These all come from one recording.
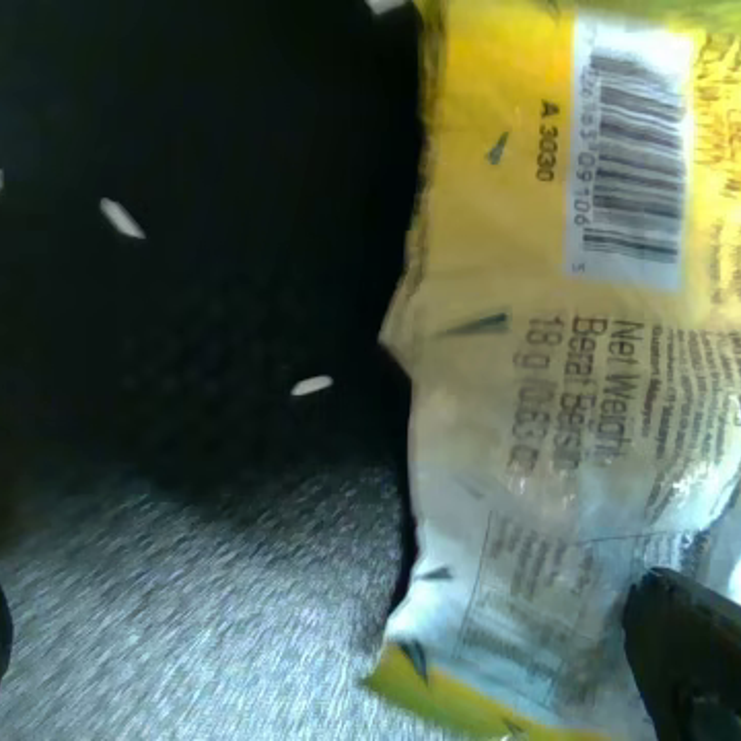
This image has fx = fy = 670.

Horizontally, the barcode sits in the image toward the right.
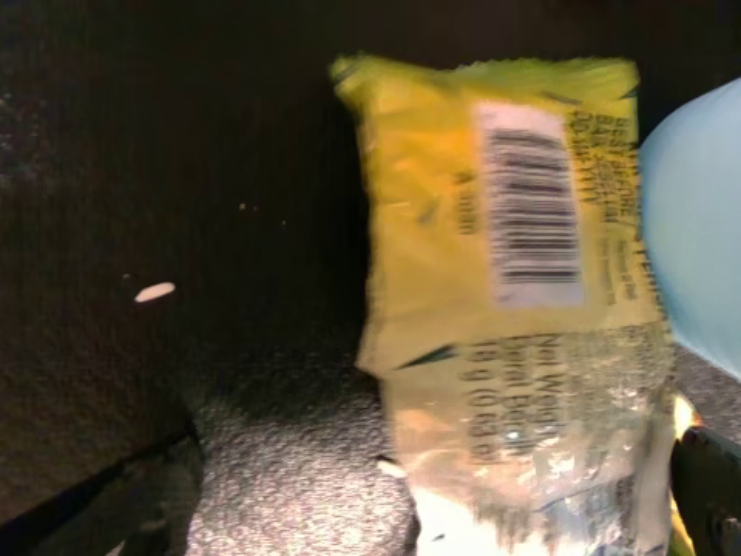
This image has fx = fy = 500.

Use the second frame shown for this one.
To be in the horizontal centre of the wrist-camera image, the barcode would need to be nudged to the left.
